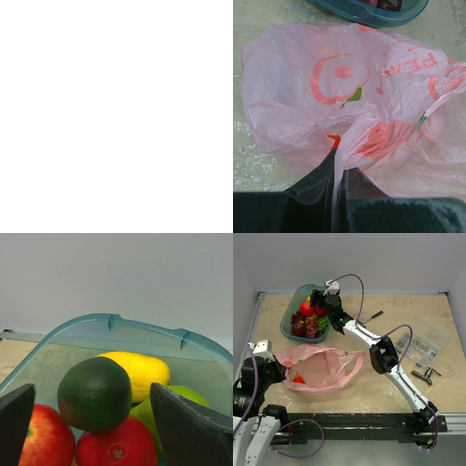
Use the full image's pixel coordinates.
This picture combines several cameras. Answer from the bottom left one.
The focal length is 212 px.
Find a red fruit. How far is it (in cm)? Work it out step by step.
Position in the image: (117, 448)
Edge pixels: (78, 441), (153, 441)
Apparent size = 153 − 78 = 75 px
Actual size ≈ 6.3 cm
Depth = focal length × actual size ÷ apparent size = 212 × 6.3 ÷ 75 = 17.8 cm
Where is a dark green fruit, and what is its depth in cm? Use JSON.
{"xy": [94, 393], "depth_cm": 15.5}
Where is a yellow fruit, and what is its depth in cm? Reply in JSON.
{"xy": [139, 369], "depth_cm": 24.6}
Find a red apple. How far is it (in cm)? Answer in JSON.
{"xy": [47, 439], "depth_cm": 16.5}
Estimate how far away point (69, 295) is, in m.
0.34
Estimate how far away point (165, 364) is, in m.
0.25
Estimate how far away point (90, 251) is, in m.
0.26
